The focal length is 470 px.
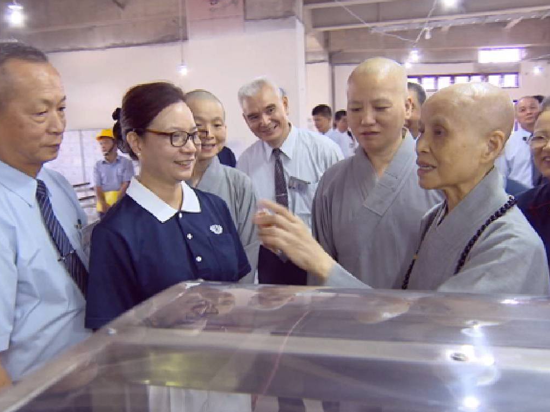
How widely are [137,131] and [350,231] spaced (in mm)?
741

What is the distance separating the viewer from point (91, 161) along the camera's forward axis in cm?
841

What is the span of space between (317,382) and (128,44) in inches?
322

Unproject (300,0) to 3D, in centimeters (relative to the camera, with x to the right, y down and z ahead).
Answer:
(36, -288, 655)

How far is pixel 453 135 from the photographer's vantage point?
1076 millimetres

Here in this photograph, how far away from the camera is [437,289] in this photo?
1.02 meters

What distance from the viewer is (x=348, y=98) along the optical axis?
1.56 m

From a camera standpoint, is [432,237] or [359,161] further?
[359,161]

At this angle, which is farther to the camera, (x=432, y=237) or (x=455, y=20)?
(x=455, y=20)

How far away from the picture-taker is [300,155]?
2.57 metres

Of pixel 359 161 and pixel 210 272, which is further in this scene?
pixel 359 161

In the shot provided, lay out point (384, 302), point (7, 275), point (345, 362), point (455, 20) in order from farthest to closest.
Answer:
point (455, 20), point (7, 275), point (384, 302), point (345, 362)

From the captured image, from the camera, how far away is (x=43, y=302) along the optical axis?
43.5 inches

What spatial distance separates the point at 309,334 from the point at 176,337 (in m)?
0.18

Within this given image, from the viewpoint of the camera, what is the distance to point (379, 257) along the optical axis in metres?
1.50

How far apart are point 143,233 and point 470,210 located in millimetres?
795

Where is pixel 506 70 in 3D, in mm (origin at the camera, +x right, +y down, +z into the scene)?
(5576, -3267, 11319)

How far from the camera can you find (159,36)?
7613mm

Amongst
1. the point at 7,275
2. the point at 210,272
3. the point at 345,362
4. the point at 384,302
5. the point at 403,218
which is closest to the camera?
the point at 345,362

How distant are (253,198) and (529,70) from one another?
11320 mm

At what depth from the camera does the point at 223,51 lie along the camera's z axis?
21.2ft

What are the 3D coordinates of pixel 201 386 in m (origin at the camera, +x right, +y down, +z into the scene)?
(-0.10, 0.23, 0.61)

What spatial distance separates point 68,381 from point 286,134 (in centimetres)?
204
